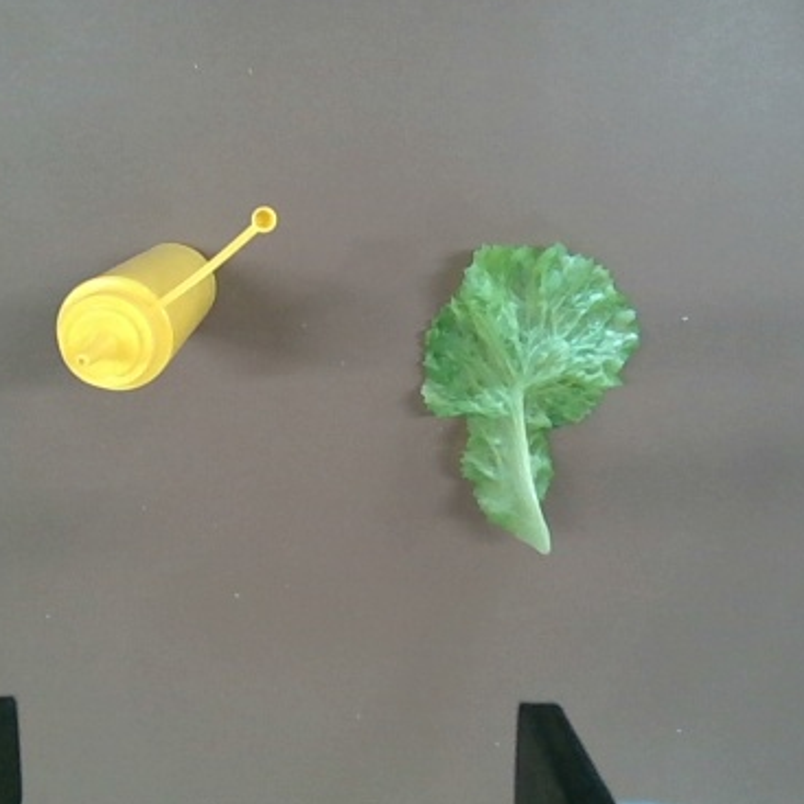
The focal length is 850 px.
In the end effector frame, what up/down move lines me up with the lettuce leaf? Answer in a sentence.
In tool coordinates, the vertical delta from the gripper's pointing axis to the lettuce leaf is 6.5 cm up.

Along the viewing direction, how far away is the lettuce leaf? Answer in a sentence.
The distance between the lens and the lettuce leaf is 46.7 cm.

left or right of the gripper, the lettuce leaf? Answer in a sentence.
In this image, the lettuce leaf sits on the gripper's right.

